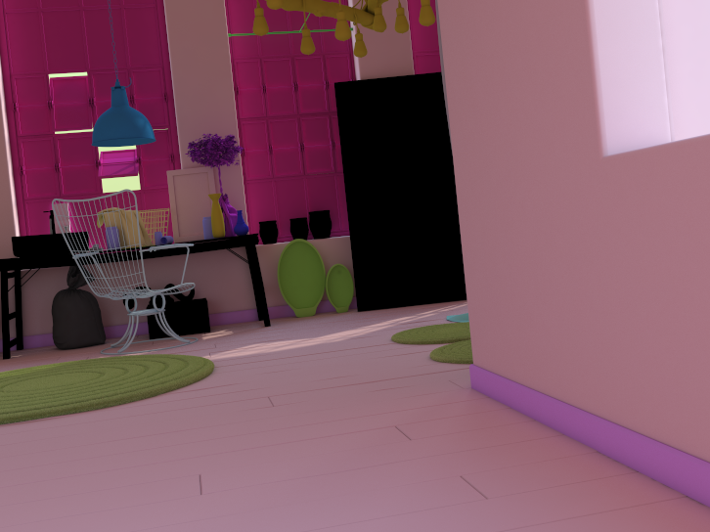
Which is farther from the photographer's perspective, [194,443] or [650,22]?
[194,443]

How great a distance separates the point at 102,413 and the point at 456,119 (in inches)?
88.5

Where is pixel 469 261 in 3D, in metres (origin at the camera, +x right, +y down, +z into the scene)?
(0.51, -0.02, 3.85)

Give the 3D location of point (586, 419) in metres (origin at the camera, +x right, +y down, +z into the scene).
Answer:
(0.75, 0.50, 2.82)

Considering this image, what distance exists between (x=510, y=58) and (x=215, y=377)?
276 cm

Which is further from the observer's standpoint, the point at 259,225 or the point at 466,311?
the point at 259,225

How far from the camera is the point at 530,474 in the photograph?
2603 mm

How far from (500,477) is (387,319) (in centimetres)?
461

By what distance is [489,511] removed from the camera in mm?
2321

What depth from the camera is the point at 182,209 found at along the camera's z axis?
8031mm

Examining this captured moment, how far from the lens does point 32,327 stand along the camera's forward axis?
7.88 meters

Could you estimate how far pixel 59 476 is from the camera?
3.19m

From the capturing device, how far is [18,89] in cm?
800

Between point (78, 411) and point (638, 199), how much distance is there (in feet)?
10.2

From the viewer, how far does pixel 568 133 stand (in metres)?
2.74

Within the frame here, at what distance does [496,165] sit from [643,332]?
3.81ft

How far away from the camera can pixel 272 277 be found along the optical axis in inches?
326

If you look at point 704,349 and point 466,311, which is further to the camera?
point 466,311

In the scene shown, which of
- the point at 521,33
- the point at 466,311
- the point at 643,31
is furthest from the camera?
the point at 466,311

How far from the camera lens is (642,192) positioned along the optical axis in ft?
7.69

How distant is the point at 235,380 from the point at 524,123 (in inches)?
98.1

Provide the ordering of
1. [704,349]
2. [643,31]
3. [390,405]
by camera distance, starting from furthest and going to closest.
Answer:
[390,405] > [643,31] > [704,349]

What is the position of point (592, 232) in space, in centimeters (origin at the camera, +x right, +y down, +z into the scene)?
(73, -10, 266)
